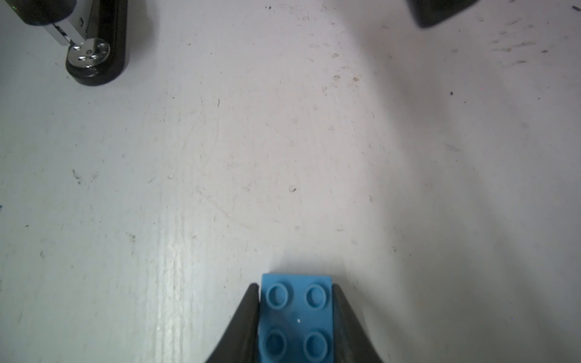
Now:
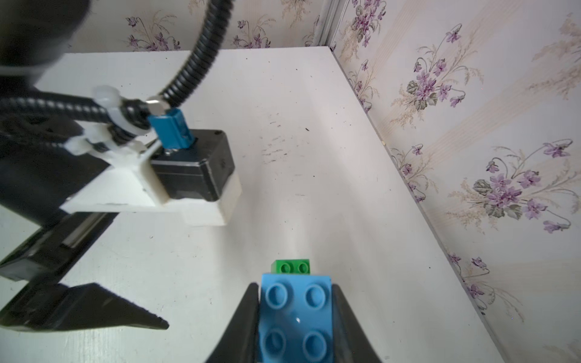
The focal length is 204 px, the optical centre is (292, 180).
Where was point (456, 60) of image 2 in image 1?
out of view
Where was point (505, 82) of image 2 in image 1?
out of view
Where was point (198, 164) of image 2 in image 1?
moved
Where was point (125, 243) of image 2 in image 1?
[241, 194]
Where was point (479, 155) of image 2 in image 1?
out of view
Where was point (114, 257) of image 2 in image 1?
[222, 221]
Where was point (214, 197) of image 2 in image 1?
moved
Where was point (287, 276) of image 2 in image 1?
moved
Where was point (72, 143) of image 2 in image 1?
moved
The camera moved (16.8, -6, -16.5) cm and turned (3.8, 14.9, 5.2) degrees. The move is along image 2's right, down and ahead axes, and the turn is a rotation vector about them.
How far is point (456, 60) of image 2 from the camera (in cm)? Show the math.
Match in image 1: out of view, so can't triangulate
Depth by eye ≈ 33.8 cm
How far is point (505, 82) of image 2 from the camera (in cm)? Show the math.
Match in image 1: out of view, so can't triangulate
Depth by eye ≈ 29.1 cm
